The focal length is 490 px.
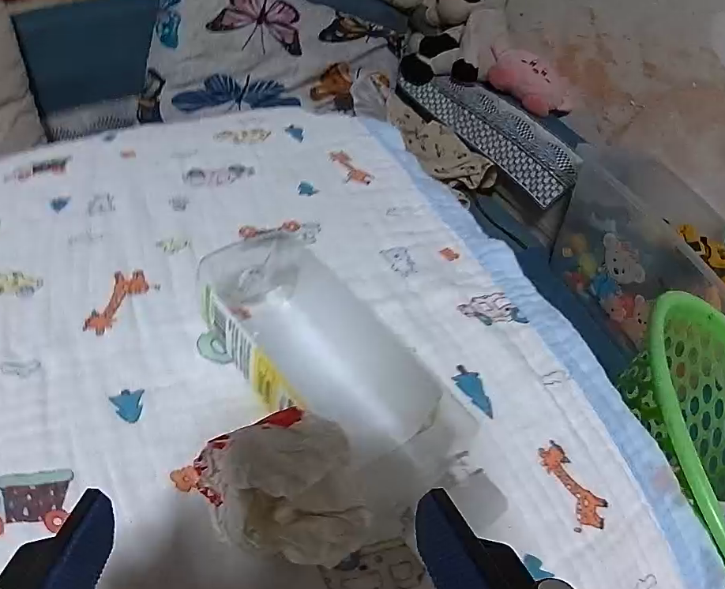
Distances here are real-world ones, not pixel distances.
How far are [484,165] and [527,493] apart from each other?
930mm

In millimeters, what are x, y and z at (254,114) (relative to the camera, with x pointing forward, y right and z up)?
(444, -97, 177)

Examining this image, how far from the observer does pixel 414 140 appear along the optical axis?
1026mm

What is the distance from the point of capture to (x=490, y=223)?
98.4 centimetres

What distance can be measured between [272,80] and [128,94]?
32.1cm

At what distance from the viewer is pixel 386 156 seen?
419mm

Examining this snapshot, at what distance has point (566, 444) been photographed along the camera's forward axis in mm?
233

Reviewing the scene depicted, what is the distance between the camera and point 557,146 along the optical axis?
3.056 feet

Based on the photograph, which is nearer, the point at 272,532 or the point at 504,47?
the point at 272,532

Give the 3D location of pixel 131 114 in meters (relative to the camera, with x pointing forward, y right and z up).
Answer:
(0.966, -0.497, 0.428)

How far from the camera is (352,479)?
140 mm

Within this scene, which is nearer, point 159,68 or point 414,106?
point 159,68

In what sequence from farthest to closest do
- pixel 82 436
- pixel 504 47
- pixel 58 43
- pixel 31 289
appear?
pixel 504 47 → pixel 58 43 → pixel 31 289 → pixel 82 436

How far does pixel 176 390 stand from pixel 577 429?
0.687ft

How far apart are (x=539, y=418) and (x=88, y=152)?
15.14 inches

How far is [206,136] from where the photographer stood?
39.5 centimetres

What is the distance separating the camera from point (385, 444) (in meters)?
0.21

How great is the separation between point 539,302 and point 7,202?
0.38 m

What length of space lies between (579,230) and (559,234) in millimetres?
54

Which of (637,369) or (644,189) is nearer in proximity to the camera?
(637,369)

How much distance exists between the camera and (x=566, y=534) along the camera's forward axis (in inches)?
7.68

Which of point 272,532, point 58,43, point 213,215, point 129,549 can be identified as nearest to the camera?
point 272,532

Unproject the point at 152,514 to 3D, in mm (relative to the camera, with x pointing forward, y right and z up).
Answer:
(160, -79, -84)
